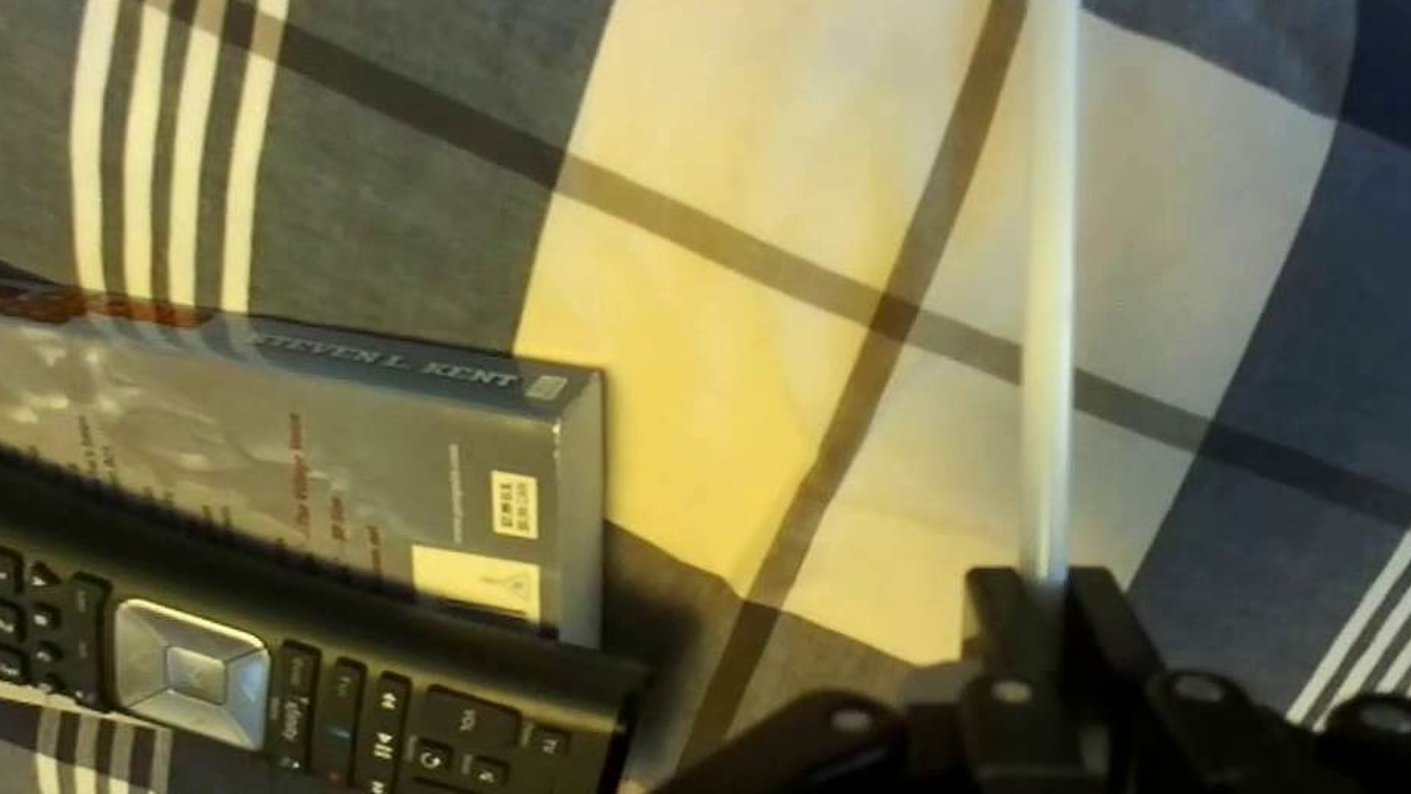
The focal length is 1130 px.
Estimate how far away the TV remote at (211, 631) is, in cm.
25.8
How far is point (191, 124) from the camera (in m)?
0.23
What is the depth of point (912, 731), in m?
0.13
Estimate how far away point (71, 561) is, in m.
0.24
